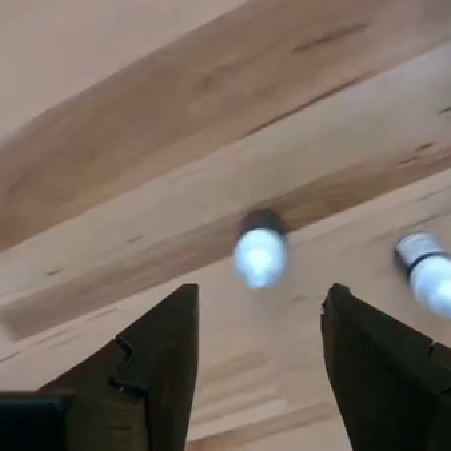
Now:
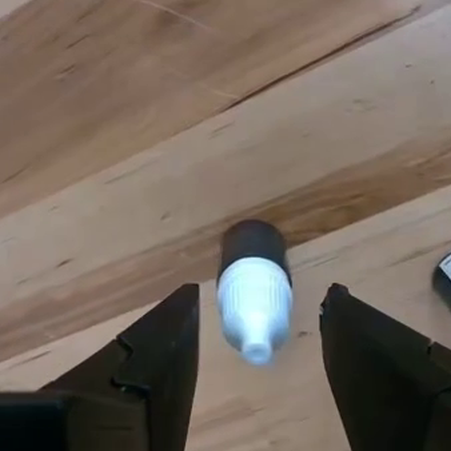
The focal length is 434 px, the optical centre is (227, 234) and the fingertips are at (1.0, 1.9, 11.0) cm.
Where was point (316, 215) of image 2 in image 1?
[309, 208]
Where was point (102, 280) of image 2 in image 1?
[158, 253]
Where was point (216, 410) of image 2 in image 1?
[233, 360]
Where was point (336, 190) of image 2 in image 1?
[322, 190]
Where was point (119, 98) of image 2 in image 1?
[175, 128]
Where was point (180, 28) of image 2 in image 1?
[216, 85]
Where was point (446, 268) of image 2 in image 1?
[401, 248]
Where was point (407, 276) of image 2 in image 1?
[374, 254]
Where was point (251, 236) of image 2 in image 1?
[261, 223]
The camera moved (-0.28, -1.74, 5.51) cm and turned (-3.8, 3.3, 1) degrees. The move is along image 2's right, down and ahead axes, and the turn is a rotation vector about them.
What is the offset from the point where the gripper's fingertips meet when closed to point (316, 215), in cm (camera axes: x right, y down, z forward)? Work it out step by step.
Same point in image 1: (309, 208)
Lens distortion: small
Corrected for the turn = (309, 208) rotated by (3.8, -3.3, -1) degrees = (283, 178)
Parallax in y = 178 - 215 = -37 px
Pixels from centre = 178 - 234 = -56 px
Depth = (focal length * move down - pixels from centre * move ahead) / parallax = (434 * (-1.74) - (-56) * 5.51) / (-37) = (-755.16 - (-308.56)) / (-37) = -446.6 / (-37) = 12.1 cm
Right of the camera = (x - centre x) * depth / focal length = (316 - 227) * 12.1 / 434 = 2.5 cm
Down from the camera = (y - centre y) * depth / focal length = (215 - 234) * 12.1 / 434 = -0.5 cm
From the fingertips = (right, down, depth) - fingertips = (2.5, -0.5, 12.1) - (1.0, 1.9, 11.0) = (1.5, -2.4, 1.1) cm
If I closed now, would that point be between the fingertips? no
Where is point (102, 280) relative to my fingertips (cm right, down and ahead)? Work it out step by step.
Same point in image 1: (158, 253)
Lens distortion: small
Corrected for the turn = (158, 253) rotated by (3.8, -3.3, -1) degrees = (132, 226)
Parallax in y = 226 - 280 = -54 px
Pixels from centre = 226 - 234 = -8 px
Depth = (focal length * move down - pixels from centre * move ahead) / parallax = (434 * (-1.74) - (-8) * 5.51) / (-54) = (-755.16 - (-44.08)) / (-54) = -711.08 / (-54) = 13.2 cm
Right of the camera = (x - centre x) * depth / focal length = (102 - 227) * 13.2 / 434 = -3.8 cm
Down from the camera = (y - centre y) * depth / focal length = (280 - 234) * 13.2 / 434 = 1.4 cm
From the fingertips = (right, down, depth) - fingertips = (-3.8, 1.4, 13.2) - (1.0, 1.9, 11.0) = (-4.8, -0.5, 2.2) cm
If I closed now, would that point be between the fingertips? no
